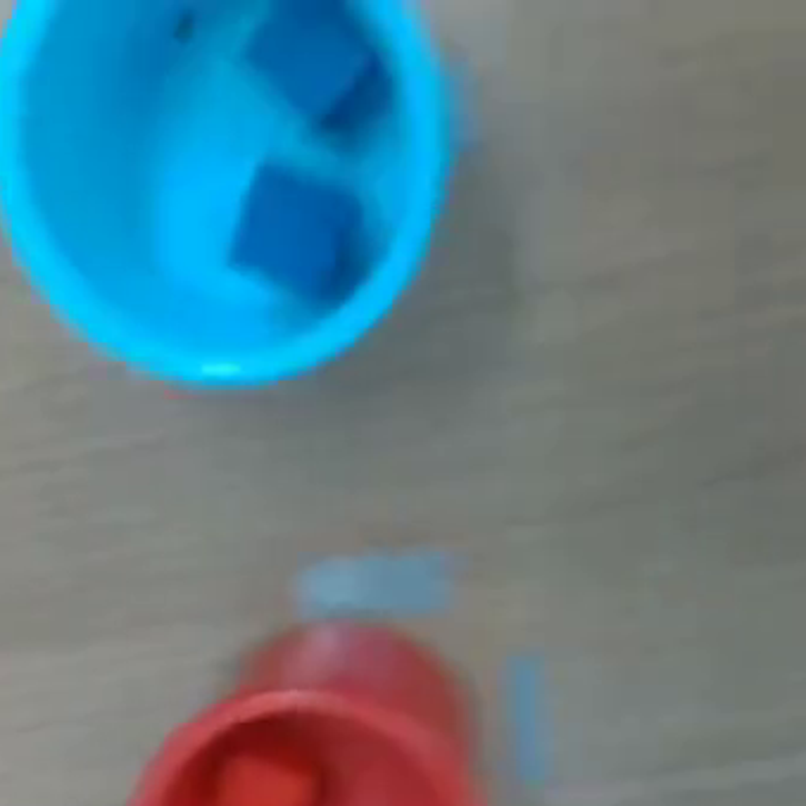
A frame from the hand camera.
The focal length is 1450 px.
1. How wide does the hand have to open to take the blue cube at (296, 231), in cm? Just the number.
3
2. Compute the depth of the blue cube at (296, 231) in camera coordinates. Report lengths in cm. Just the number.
36
